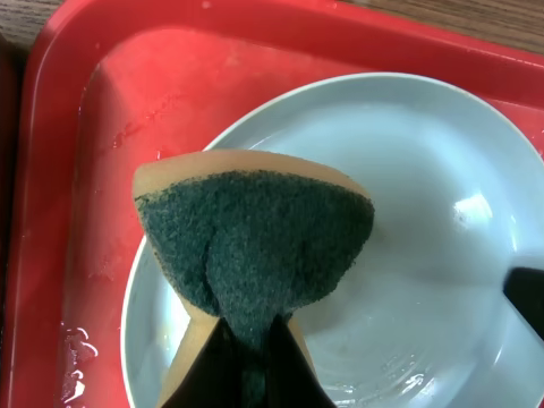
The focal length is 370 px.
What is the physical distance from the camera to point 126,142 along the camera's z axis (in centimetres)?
13.0

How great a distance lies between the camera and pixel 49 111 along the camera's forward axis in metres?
0.114

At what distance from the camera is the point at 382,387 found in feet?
0.543

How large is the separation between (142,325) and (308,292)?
79 millimetres

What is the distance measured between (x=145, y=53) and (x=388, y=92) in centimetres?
8.9

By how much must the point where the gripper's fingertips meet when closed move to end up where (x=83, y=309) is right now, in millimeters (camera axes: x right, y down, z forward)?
(-65, 6, 39)

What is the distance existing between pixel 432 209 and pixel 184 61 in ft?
0.388

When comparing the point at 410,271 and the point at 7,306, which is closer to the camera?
the point at 7,306

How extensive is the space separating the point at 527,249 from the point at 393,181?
0.070 meters

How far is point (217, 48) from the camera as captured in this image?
13.4 centimetres

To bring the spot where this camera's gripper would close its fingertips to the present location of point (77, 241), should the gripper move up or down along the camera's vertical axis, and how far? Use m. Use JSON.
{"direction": "up", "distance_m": 0.020}

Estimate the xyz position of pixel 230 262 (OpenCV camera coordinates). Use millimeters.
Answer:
(-9, 13, 81)

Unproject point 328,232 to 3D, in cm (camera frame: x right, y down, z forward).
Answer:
(1.3, 0.7, 8.7)

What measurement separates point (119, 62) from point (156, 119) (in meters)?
0.023

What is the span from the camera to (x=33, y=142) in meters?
0.111

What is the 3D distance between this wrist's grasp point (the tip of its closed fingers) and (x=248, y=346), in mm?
14

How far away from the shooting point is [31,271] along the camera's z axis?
117 mm

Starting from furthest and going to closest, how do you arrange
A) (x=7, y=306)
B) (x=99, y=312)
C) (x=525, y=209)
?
(x=525, y=209), (x=99, y=312), (x=7, y=306)

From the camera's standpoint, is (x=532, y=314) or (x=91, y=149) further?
(x=532, y=314)

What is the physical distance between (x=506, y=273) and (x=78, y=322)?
18.5 cm

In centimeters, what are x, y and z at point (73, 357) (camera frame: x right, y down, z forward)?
(-7.6, 5.9, 13.5)

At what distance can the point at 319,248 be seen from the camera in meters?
0.087

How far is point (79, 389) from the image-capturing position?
0.450ft

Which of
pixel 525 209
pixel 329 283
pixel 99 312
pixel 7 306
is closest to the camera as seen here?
pixel 329 283

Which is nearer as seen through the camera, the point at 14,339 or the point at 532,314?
the point at 14,339

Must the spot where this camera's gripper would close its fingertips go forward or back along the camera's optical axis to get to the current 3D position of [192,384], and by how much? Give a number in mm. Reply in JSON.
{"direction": "back", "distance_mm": 34}

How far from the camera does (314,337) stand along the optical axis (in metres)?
0.156
